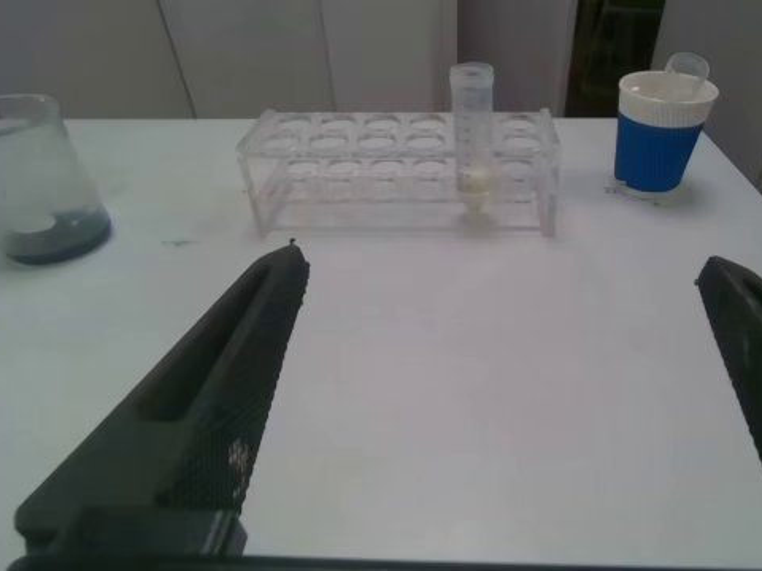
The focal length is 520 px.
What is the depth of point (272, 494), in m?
0.245
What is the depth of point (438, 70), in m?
1.062
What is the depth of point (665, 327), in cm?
33.0
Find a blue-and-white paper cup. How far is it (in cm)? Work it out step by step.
Location: (659, 121)
Opposite edges: (662, 193), (669, 73)
Apparent span = √((669 - 662)² + (193 - 73)²) = 120 px
Physical span ≈ 10.1 cm
Depth = focal length × physical span / apparent span = 520 × 10.1 / 120 = 43.8 cm
